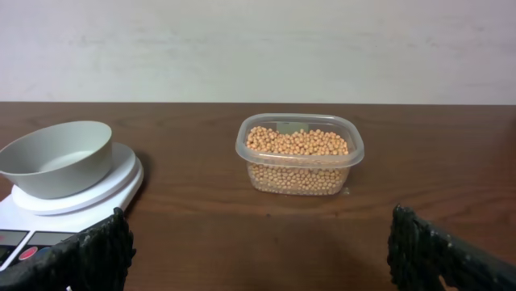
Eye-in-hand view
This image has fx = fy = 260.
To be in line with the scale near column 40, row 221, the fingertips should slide 0.24 m left.
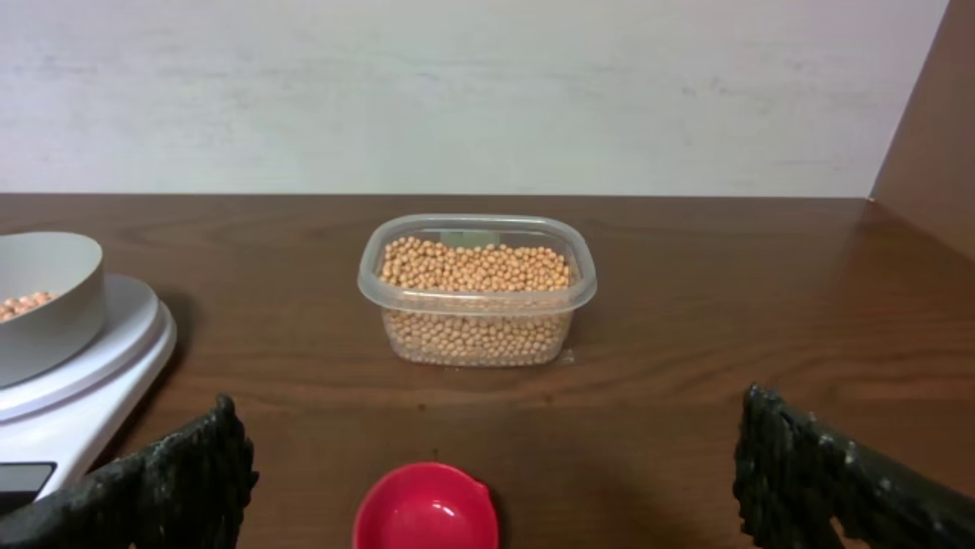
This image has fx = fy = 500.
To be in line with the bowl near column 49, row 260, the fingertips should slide 0.29 m left.
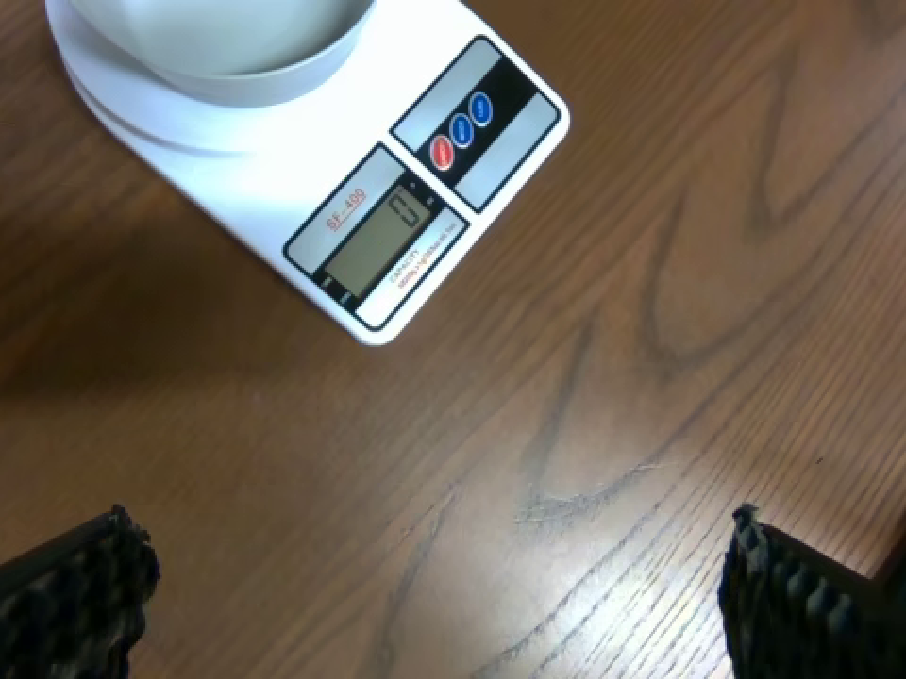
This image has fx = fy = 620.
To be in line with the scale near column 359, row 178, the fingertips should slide 0.04 m left.
